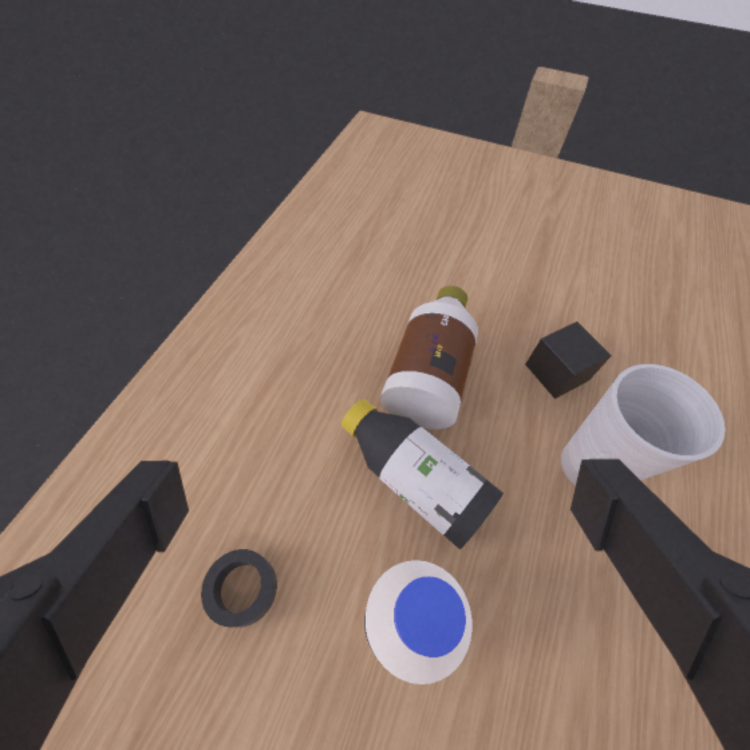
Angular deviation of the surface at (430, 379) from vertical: 84°
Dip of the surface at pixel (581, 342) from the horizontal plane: 0°
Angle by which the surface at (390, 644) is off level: 63°
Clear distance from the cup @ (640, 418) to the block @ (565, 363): 0.04 m
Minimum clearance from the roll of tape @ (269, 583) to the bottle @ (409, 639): 0.07 m
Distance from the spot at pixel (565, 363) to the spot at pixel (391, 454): 0.18 m
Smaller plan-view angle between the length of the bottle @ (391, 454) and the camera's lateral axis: 42°
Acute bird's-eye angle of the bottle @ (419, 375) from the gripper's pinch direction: 72°
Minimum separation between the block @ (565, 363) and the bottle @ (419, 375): 0.05 m
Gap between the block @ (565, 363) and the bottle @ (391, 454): 0.12 m
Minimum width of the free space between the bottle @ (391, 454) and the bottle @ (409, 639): 0.03 m
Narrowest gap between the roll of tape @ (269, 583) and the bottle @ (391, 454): 0.10 m
